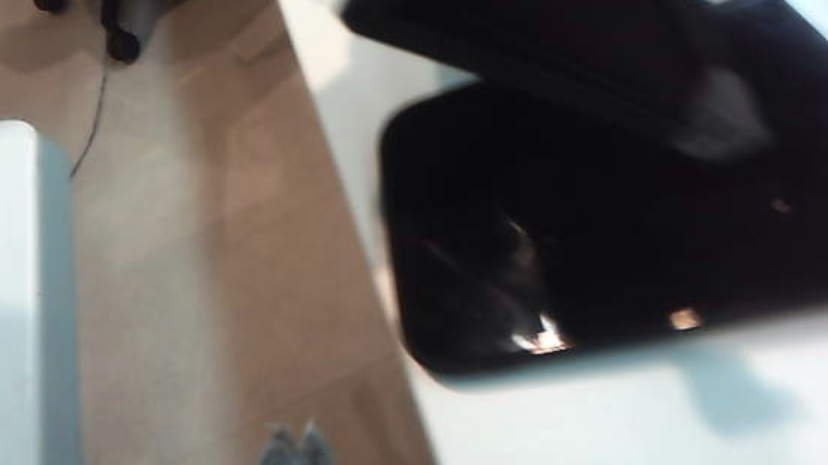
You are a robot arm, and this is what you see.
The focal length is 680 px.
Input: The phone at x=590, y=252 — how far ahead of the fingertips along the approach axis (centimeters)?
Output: Approx. 7.0 centimeters.
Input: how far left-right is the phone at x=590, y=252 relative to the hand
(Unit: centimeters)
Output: Something like 6.4 centimeters to the right.
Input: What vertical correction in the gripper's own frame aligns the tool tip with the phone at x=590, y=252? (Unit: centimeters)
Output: It's 2.0 centimeters down in the gripper's frame.
